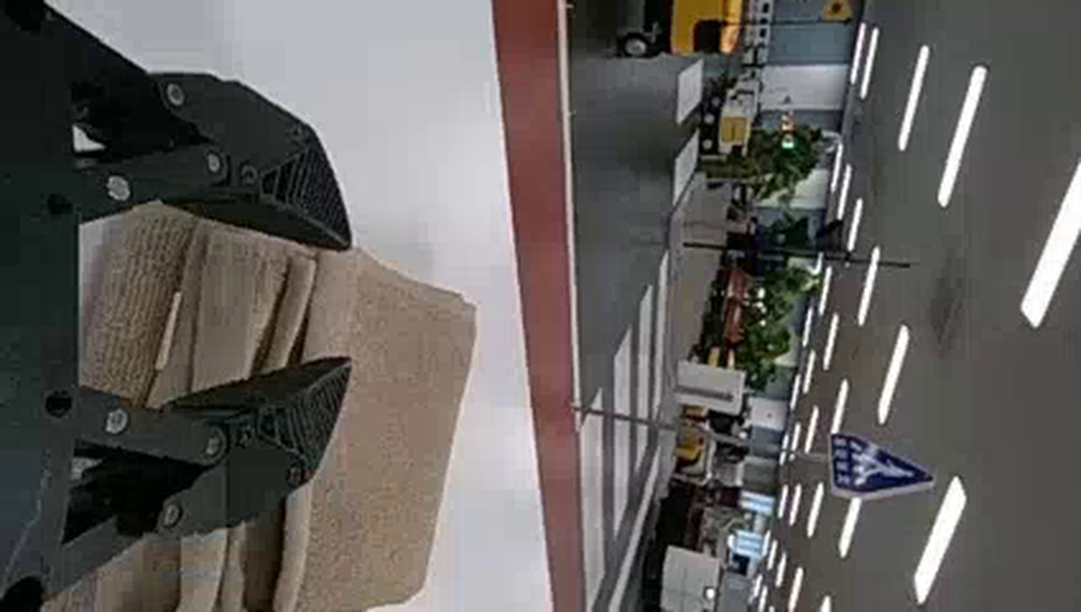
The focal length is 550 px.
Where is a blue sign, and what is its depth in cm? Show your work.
Position in the image: (873, 475)
Edges: (832, 466), (916, 466)
Span in the image = 916 − 832 = 84 px
Real span ≈ 45.6 cm
Distance = focal length × real span / span in the image = 550 × 45.6 / 84 = 298.6 cm
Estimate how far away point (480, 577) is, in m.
0.547
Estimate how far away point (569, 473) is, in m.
3.874
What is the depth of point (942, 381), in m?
4.930
